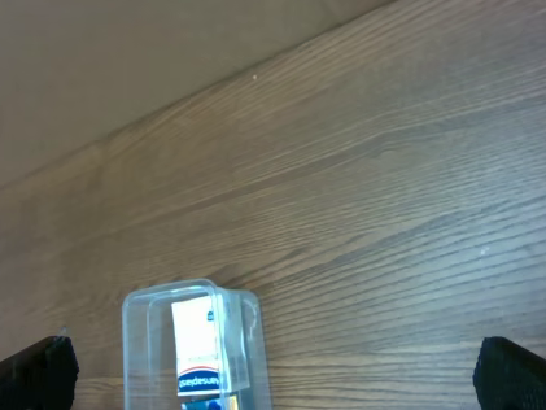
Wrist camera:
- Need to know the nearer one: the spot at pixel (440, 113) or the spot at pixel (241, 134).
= spot at pixel (440, 113)
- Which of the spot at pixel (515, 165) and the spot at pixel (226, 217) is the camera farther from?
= spot at pixel (226, 217)
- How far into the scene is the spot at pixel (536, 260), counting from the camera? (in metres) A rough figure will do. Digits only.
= 0.37
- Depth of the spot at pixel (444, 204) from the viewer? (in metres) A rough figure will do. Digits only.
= 0.42
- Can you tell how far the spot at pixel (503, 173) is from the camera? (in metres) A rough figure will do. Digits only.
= 0.40
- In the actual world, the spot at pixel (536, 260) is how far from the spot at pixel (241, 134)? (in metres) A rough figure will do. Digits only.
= 0.36
